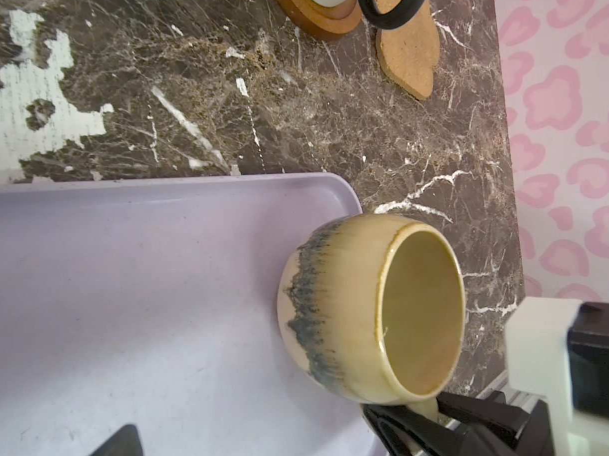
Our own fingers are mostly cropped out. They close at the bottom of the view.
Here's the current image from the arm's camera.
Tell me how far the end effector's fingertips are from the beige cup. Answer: That's about 78mm.
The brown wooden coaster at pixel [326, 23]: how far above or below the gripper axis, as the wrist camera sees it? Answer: Shift 119mm up to line up.
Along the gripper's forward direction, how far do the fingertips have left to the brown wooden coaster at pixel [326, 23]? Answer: Roughly 240mm ahead of the tips.
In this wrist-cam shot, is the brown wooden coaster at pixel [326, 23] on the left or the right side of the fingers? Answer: My answer: right.
